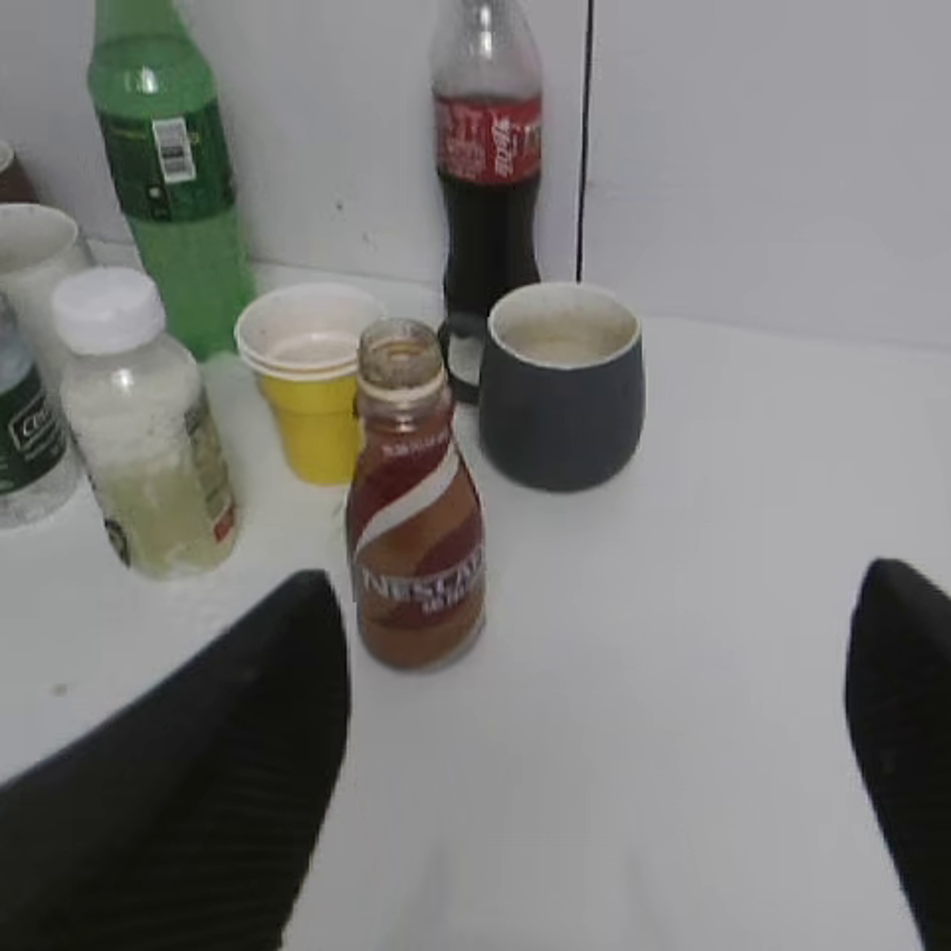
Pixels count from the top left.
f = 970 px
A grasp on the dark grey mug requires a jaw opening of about eighty-four millimetres.
